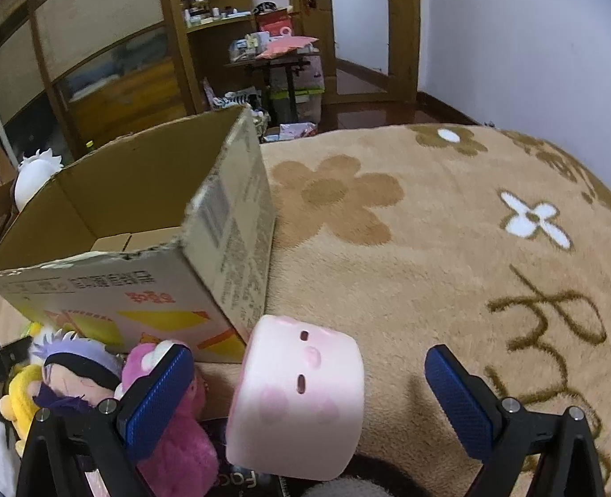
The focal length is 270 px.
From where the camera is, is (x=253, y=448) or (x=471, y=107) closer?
(x=253, y=448)

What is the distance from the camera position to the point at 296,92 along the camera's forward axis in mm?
1264

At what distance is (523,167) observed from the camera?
279mm

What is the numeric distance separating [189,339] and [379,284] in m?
0.131

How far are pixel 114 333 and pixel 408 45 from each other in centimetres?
221.1

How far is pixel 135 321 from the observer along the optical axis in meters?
0.125

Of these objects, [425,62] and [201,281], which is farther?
[425,62]

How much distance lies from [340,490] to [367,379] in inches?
2.72

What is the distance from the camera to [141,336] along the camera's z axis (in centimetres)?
14.0

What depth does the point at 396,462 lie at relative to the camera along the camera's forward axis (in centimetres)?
11.0

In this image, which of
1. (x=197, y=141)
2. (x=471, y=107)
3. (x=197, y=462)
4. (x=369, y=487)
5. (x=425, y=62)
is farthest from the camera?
(x=425, y=62)

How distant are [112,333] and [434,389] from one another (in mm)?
190

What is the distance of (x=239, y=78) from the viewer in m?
1.211

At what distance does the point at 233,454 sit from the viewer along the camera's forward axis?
0.273 feet

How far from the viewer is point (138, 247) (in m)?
0.251

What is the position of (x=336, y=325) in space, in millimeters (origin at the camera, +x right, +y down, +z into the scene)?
(20, 50, 173)

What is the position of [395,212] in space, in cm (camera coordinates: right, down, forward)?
(8.1, -3.3, 23.9)

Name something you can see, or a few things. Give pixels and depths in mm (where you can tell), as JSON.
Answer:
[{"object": "doll", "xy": [76, 373]}, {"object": "dark packet", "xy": [245, 493], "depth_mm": 91}, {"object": "pink marshmallow plush", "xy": [298, 400], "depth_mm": 90}]
